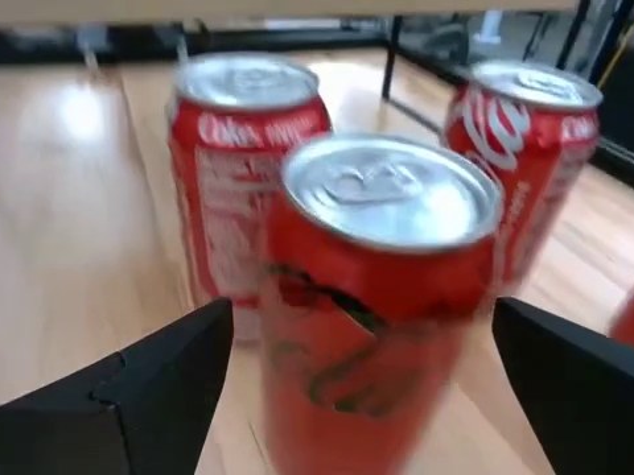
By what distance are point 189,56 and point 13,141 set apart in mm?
290

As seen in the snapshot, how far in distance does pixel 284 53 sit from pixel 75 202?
0.437m

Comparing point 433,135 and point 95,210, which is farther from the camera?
point 433,135

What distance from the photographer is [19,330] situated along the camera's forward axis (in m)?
0.213

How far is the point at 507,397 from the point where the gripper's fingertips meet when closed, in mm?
134

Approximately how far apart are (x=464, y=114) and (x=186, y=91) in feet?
0.363

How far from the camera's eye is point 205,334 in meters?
0.088

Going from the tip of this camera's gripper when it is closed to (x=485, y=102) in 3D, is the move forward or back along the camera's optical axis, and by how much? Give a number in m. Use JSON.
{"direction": "forward", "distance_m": 0.062}

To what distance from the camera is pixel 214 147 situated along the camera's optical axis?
0.468 feet

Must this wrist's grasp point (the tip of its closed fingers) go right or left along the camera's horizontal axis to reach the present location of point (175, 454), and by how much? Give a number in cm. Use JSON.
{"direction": "left", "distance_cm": 3.9}

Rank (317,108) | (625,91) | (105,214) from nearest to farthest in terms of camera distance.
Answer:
(317,108), (105,214), (625,91)

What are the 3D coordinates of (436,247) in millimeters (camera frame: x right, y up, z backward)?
(23, -2, -81)

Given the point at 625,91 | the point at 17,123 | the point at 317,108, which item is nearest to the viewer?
the point at 317,108

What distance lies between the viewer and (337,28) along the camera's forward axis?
69.9cm

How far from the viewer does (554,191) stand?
0.177 m

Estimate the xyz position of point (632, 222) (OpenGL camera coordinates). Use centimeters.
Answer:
(25.7, 1.2, -33.8)

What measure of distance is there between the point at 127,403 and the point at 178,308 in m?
0.177

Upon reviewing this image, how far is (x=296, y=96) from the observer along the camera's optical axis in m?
0.153

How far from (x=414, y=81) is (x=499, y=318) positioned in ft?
1.735

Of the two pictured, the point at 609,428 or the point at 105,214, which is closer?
the point at 609,428

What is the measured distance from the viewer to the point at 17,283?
23.7 centimetres

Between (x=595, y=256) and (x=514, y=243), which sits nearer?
(x=514, y=243)

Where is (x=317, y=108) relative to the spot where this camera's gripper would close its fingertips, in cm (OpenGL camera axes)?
(-1.3, 6.6, -4.9)

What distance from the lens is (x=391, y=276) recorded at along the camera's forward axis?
0.272 ft

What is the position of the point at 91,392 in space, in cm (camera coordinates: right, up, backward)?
(-3.2, -2.2, -6.1)

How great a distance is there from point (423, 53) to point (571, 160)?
502 millimetres

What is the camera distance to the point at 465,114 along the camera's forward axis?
0.580ft
